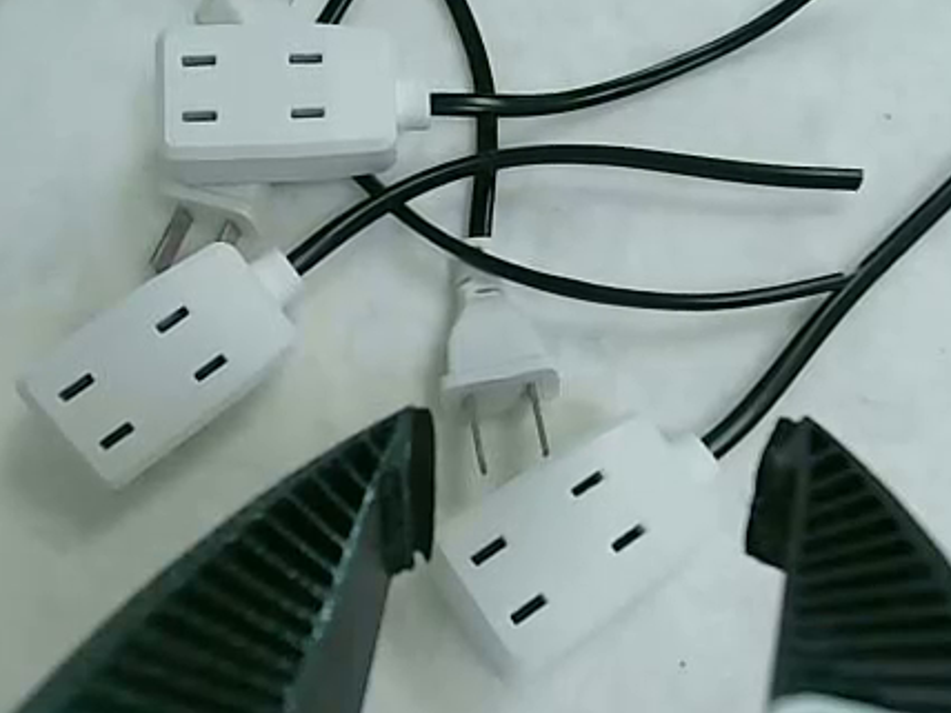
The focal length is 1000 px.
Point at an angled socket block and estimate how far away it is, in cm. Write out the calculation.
Position in the image: (576, 543)
Opposite edges: (461, 619), (705, 449)
Size in the image = sqrt((705 - 461)^2 + (619 - 449)^2) = 297 px
True size ≈ 5.7 cm
Depth = focal length * true size / size in the image = 1000 * 5.7 / 297 = 19.2 cm
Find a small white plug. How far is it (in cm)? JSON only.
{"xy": [496, 356], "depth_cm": 20.4}
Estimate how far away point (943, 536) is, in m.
0.197
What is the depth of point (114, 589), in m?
0.204
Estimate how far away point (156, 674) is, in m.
0.085
